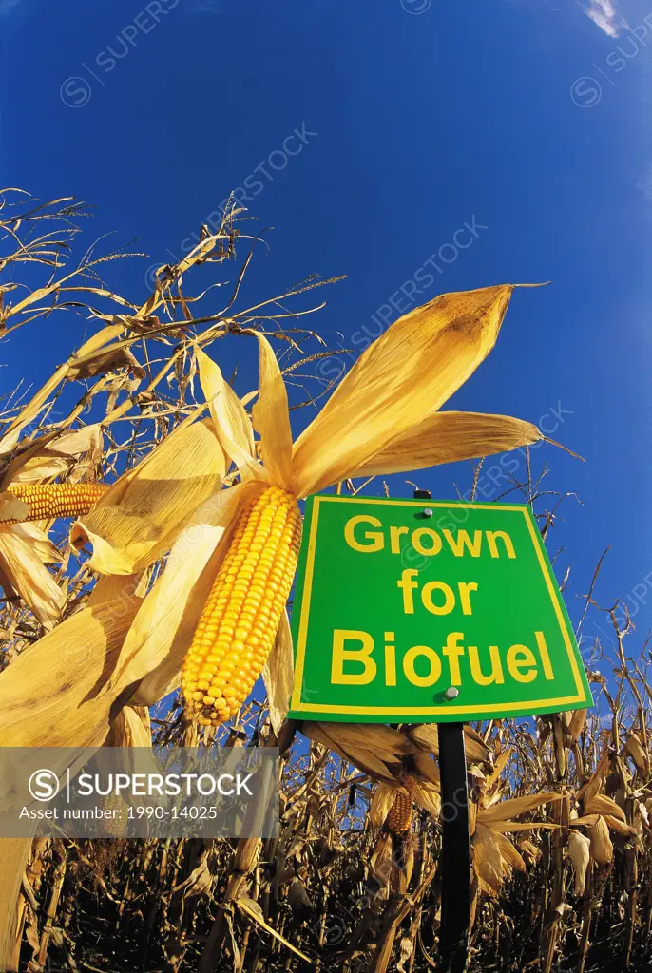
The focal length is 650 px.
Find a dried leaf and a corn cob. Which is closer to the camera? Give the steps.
Dried leaf: pixel (398, 383), depth ≈ 54.4 cm
Corn cob: pixel (243, 609), depth ≈ 44.6 cm
Compare the depths: 44.6 < 54.4
Closer: corn cob
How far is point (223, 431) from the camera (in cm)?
56.2
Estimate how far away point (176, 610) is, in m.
0.480
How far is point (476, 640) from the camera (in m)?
0.450
